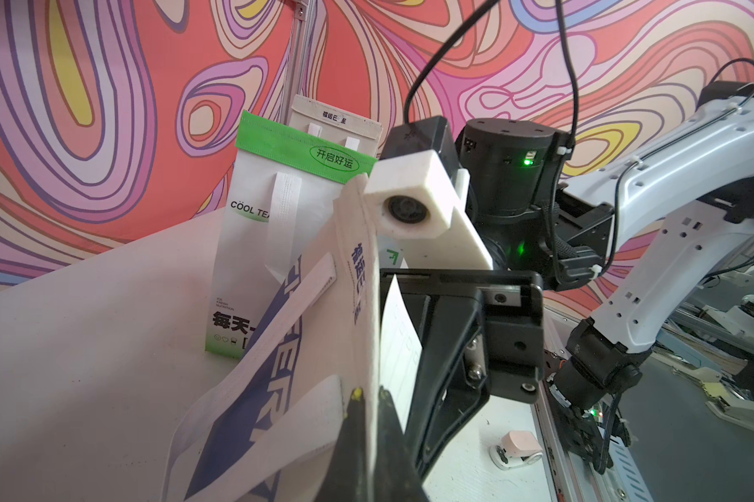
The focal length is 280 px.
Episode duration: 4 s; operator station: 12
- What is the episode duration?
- 4 s
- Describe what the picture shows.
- Paper bags with handles stand on a white surface next to a black and white robot arm with a small camera, with a wavy red, pink and yellow pattern behind them.
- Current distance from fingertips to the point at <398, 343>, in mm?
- Approximately 29 millimeters.
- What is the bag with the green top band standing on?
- A white table
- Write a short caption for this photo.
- A robot arm works beside paper bags in front of a colorful swirling backdrop.
